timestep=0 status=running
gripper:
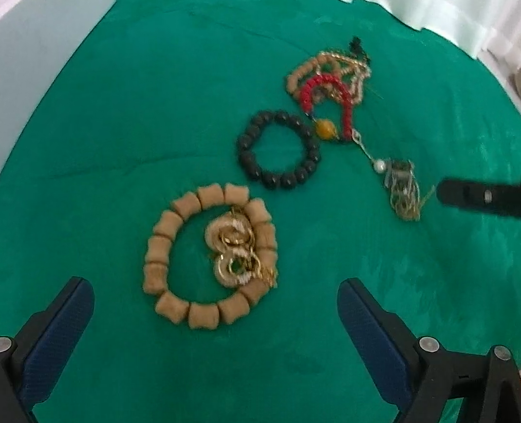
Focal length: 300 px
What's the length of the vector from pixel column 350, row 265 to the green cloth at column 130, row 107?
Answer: 0.213 meters
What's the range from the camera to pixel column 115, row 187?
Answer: 0.188 meters
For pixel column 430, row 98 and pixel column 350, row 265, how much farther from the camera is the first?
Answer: 0.151 meters
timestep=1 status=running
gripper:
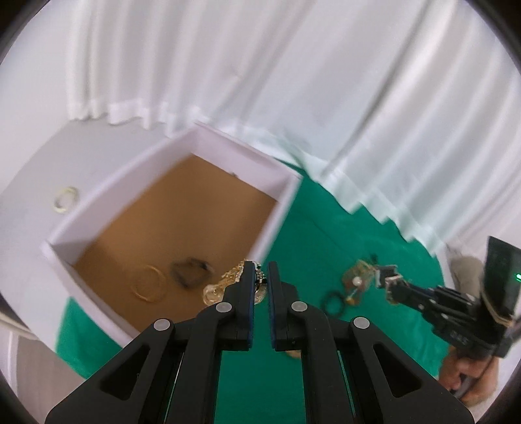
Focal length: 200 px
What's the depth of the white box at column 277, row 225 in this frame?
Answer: 0.368 meters
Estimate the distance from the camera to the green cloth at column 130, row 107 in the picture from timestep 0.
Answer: 0.222 meters
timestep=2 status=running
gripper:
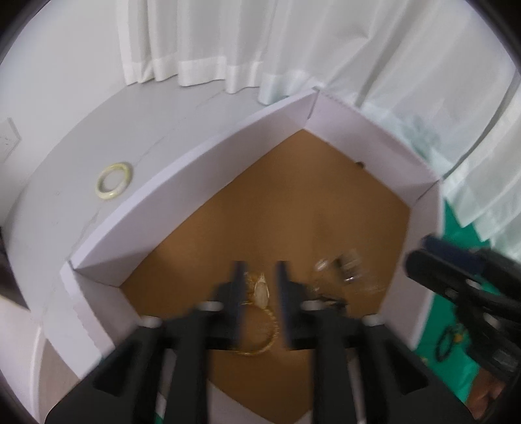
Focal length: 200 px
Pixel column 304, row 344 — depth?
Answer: 0.062 meters
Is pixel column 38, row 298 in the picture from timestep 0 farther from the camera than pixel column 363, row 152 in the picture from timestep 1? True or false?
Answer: false
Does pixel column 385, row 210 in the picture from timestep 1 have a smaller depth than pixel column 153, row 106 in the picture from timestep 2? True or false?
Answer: false
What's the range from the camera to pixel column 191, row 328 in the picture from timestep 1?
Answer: 0.067 meters
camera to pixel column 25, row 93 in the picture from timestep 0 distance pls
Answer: 0.174 meters
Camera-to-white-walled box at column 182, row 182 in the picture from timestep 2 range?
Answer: 0.208 meters
